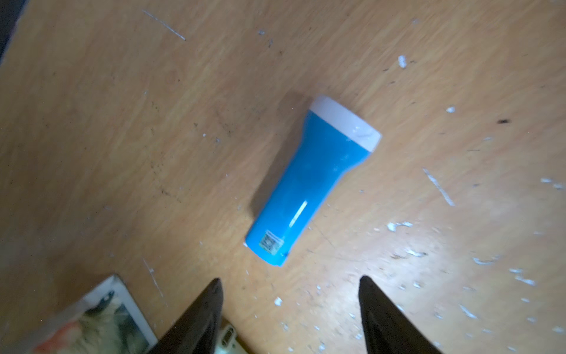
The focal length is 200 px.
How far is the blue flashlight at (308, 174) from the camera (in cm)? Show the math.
Actual span ≈ 11.0 cm
Edge pixels: (253, 251), (353, 113)
Apparent span = sqrt((353 - 253)^2 + (251 - 113)^2) = 170 px
Depth = focal length * actual span / apparent span = 200 * 11.0 / 170 = 12.9 cm
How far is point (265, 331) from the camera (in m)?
0.185
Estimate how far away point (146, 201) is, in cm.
19.9
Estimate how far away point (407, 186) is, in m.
0.145
